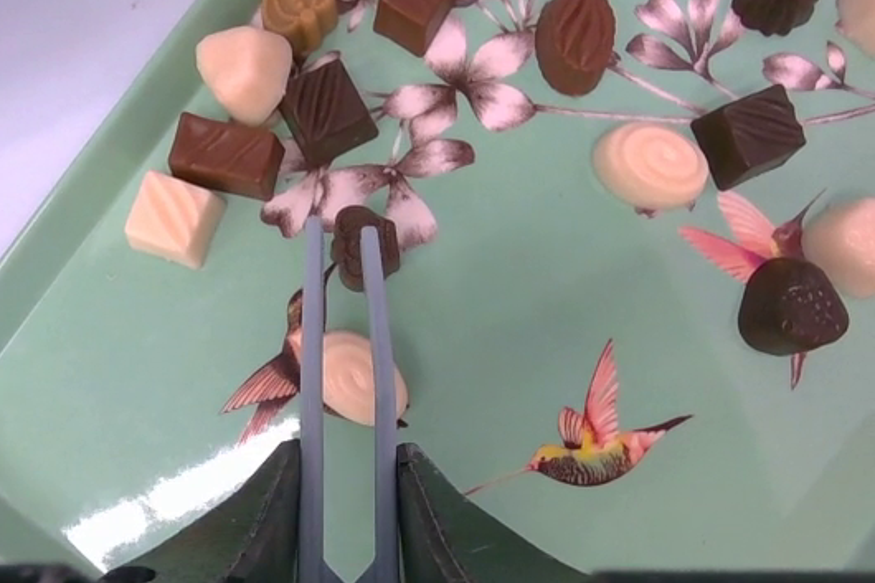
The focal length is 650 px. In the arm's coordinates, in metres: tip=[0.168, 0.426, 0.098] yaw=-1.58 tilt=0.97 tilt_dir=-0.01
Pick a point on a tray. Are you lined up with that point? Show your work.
Tray: pixel (73, 440)
Going straight down, the gripper lands at: (353, 448)
Error right in the picture ~ -0.098 m
Error up in the picture ~ 0.003 m
Picture right, in the arm's axes = (cos(yaw), sin(yaw)) = (cos(-1.58), sin(-1.58)) = (-0.009, -1.000)
Picture up, in the arm's axes = (-sin(yaw), cos(yaw)) = (1.000, -0.009)
Move = error right * picture right + error up * picture up = -0.098 * (-0.009, -1.000) + 0.003 * (1.000, -0.009) = (0.004, 0.098) m
Goal = tip + move = (0.168, 0.426) + (0.004, 0.098) = (0.172, 0.524) m
Distance to move = sqrt(0.004**2 + 0.098**2) = 0.098 m
Lined up (within 0.02 m)? 0.098 >= 0.02, so no
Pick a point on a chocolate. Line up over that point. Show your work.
Chocolate: pixel (748, 137)
Going straight down, the gripper lands at: (353, 448)
Error right in the picture ~ 0.131 m
Error up in the picture ~ 0.101 m
Picture right, in the arm's axes = (cos(yaw), sin(yaw)) = (cos(-1.58), sin(-1.58)) = (-0.009, -1.000)
Picture up, in the arm's axes = (-sin(yaw), cos(yaw)) = (1.000, -0.009)
Move = error right * picture right + error up * picture up = 0.131 * (-0.009, -1.000) + 0.101 * (1.000, -0.009) = (0.100, -0.132) m
Goal = tip + move = (0.168, 0.426) + (0.100, -0.132) = (0.268, 0.294) m
Distance to move = sqrt(0.100**2 + (-0.132)**2) = 0.166 m
Already lined up (within 0.02 m)? 0.166 >= 0.02, so no
